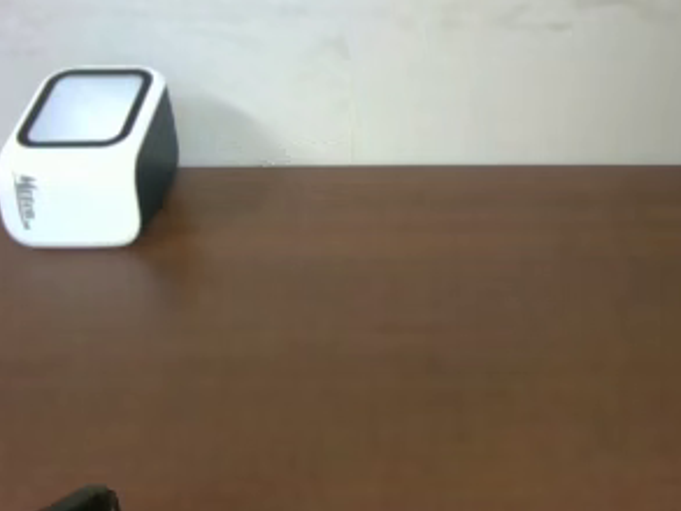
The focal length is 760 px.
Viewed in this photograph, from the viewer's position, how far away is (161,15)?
0.605 m

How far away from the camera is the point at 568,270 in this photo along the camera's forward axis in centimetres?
46.3

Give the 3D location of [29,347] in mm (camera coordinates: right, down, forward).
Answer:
(-165, 50, 450)

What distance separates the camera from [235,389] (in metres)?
0.398

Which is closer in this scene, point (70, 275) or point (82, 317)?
point (82, 317)

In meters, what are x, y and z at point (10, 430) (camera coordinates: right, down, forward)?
(-0.151, 0.083, 0.390)

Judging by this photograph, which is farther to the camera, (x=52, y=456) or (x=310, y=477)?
(x=52, y=456)

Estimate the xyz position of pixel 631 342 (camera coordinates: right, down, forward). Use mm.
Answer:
(159, 48, 392)

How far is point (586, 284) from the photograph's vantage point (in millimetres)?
447

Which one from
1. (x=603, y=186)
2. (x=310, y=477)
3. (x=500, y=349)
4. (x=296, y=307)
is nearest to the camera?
(x=310, y=477)

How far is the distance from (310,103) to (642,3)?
10.61 inches

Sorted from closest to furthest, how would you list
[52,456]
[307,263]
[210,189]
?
[52,456]
[307,263]
[210,189]

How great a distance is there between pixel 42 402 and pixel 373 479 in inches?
6.92

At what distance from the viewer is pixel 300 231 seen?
0.540 metres

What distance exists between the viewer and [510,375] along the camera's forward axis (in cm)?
38.1

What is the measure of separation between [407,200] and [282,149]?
5.06 inches

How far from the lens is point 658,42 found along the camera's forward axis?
54.1 centimetres

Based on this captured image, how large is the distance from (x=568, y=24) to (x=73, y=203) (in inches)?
14.50

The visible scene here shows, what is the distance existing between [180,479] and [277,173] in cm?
33.1

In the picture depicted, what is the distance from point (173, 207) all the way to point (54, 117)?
0.319 feet

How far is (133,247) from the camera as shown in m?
0.540

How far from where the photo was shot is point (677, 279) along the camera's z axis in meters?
0.440

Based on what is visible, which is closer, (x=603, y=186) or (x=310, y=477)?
(x=310, y=477)
